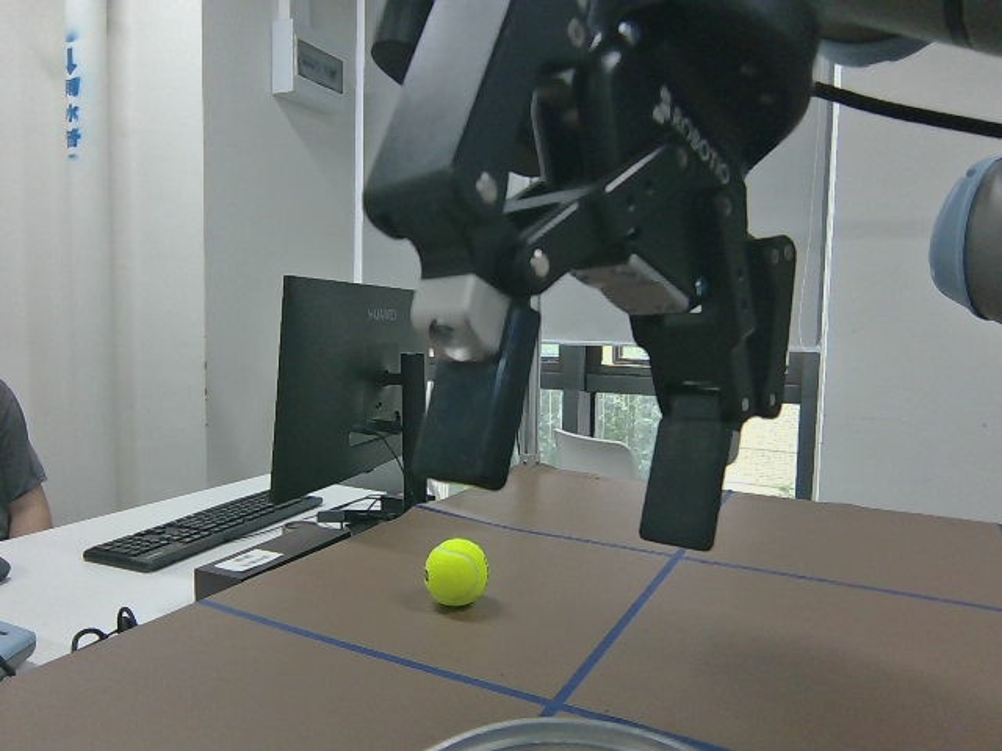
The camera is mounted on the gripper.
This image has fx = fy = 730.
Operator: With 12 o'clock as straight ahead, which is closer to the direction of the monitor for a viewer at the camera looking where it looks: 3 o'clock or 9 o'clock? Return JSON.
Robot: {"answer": "9 o'clock"}
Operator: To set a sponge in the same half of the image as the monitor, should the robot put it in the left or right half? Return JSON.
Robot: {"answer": "left"}
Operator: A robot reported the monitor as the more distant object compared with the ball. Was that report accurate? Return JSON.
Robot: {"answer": "yes"}
